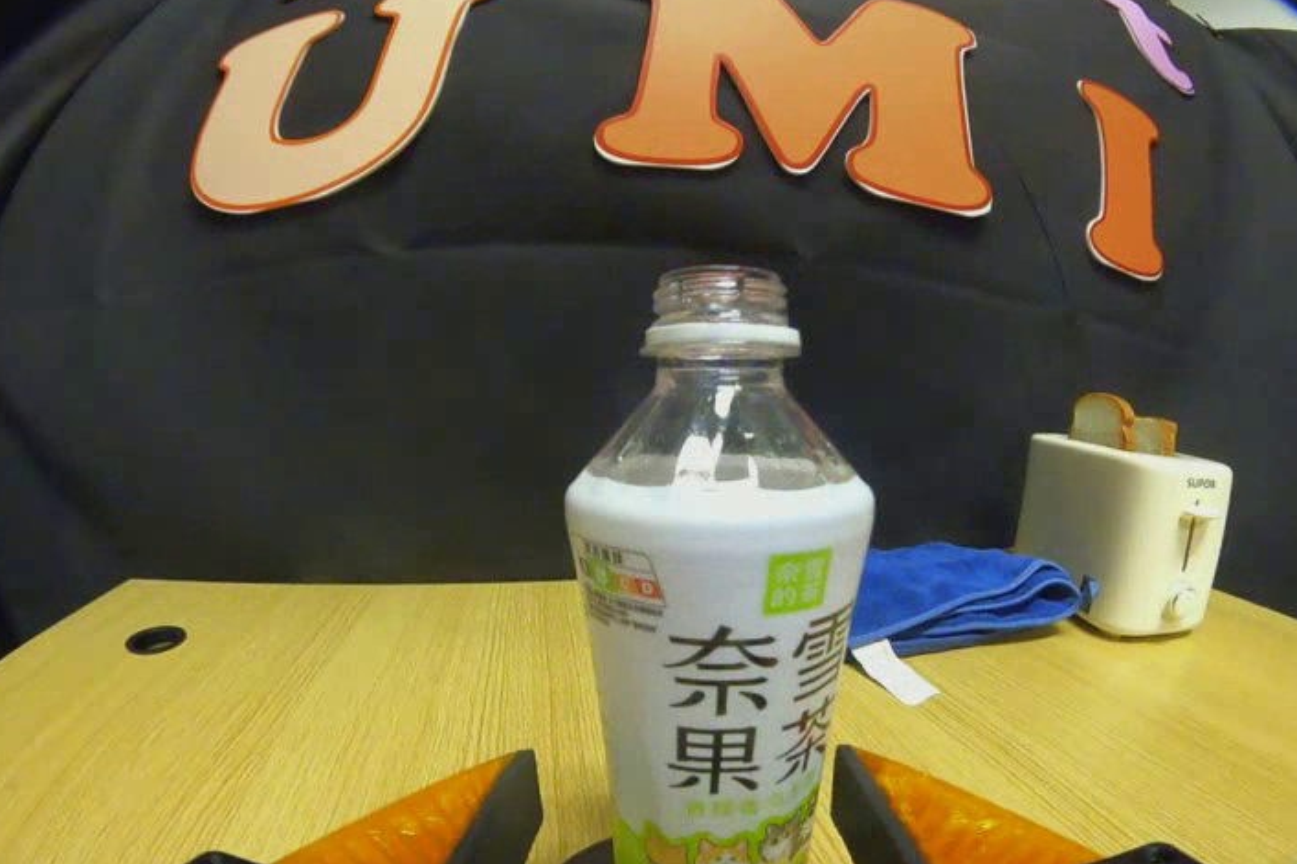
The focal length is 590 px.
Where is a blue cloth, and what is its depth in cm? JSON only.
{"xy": [945, 595], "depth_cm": 38.0}
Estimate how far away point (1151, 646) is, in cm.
33.7
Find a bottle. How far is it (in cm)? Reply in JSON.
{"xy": [718, 498], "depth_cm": 9.2}
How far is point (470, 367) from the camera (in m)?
0.412
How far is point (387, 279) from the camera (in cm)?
37.5
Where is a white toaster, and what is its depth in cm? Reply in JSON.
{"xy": [1125, 507], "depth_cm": 34.8}
